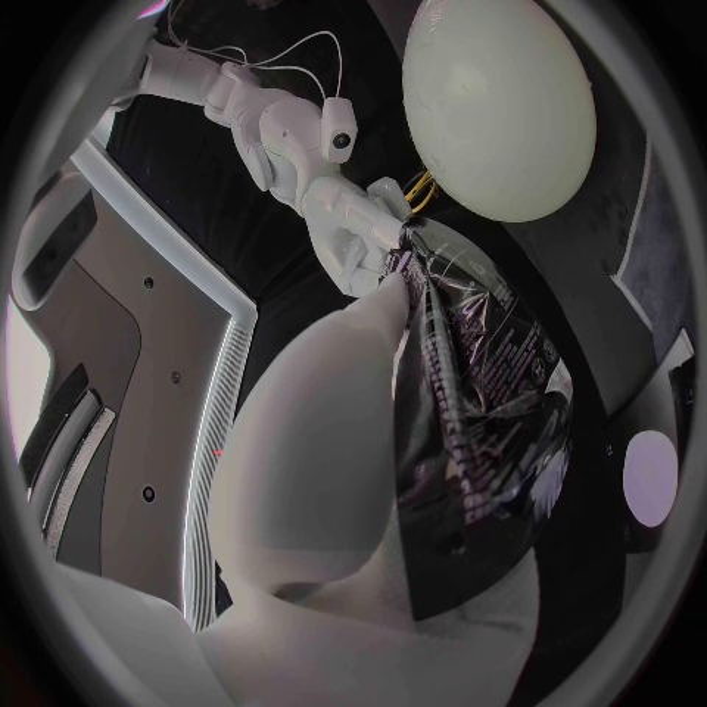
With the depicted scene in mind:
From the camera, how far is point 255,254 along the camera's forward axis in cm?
132.4

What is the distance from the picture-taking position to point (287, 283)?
1.440 m

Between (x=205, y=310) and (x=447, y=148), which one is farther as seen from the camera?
(x=205, y=310)

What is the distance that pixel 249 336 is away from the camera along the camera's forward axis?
60.11 inches

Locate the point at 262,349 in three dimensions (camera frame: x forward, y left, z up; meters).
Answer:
(1.338, 0.661, 0.026)

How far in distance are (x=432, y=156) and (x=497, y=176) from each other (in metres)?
0.048

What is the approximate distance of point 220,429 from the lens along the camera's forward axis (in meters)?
1.165

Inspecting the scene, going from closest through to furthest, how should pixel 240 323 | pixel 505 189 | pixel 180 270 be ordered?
pixel 505 189, pixel 180 270, pixel 240 323

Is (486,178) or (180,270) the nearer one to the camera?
(486,178)

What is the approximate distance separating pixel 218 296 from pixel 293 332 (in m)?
0.766

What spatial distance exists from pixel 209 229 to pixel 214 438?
119.5 centimetres

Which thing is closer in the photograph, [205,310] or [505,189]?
[505,189]

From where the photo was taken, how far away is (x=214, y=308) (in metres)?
1.298

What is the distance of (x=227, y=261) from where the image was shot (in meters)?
1.348

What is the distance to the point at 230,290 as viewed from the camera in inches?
55.99

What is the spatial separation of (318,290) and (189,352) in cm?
96.8

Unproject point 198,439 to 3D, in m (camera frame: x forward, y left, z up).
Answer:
(1.031, 1.035, -0.449)

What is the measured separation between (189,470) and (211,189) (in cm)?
145.3

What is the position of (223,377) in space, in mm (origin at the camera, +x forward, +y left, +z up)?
(1273, 969, -137)

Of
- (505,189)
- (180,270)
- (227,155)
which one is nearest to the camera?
(505,189)

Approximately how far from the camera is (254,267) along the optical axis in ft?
4.621

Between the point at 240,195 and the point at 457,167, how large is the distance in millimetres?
1387

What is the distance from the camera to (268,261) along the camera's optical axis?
1.380 m
